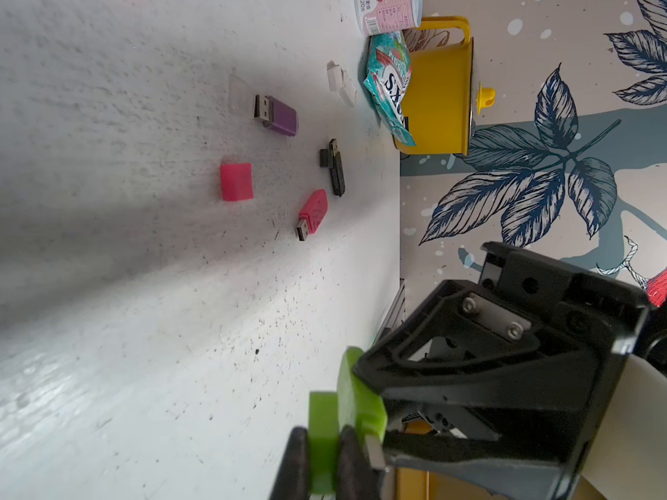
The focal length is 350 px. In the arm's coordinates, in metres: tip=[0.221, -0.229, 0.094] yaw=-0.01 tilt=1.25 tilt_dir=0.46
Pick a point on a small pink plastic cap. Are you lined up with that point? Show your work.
Small pink plastic cap: at (235, 173)
Going straight down, the gripper lands at: (109, 394)
Offset right in the image ≈ 0.062 m
Offset up in the image ≈ 0.084 m
Image right, in the arm's axes = (cos(yaw), sin(yaw)) = (cos(-0.01), sin(-0.01)) = (1.000, -0.010)
Image up, in the arm's axes = (-sin(yaw), cos(yaw)) = (0.010, 1.000)
Move = offset right · image right + offset up · image up = 0.062 · (1.000, -0.010) + 0.084 · (0.010, 1.000) = (0.063, 0.083) m
Target = tip + move = (0.221, -0.229) + (0.063, 0.083) = (0.284, -0.146) m
Length of the move = √(0.063² + 0.083²) = 0.104 m
Lined up (within 0.02 m)? 0.104 ≥ 0.02, so no
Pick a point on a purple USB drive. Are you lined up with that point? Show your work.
Purple USB drive: at (279, 118)
Going straight down, the gripper lands at: (109, 394)
Offset right in the image ≈ 0.108 m
Offset up in the image ≈ 0.123 m
Image right, in the arm's axes = (cos(yaw), sin(yaw)) = (cos(-0.01), sin(-0.01)) = (1.000, -0.010)
Image up, in the arm's axes = (-sin(yaw), cos(yaw)) = (0.010, 1.000)
Move = offset right · image right + offset up · image up = 0.108 · (1.000, -0.010) + 0.123 · (0.010, 1.000) = (0.109, 0.122) m
Target = tip + move = (0.221, -0.229) + (0.109, 0.122) = (0.330, -0.107) m
Length of the move = √(0.109² + 0.122²) = 0.164 m
Lined up (within 0.02 m)? 0.164 ≥ 0.02, so no
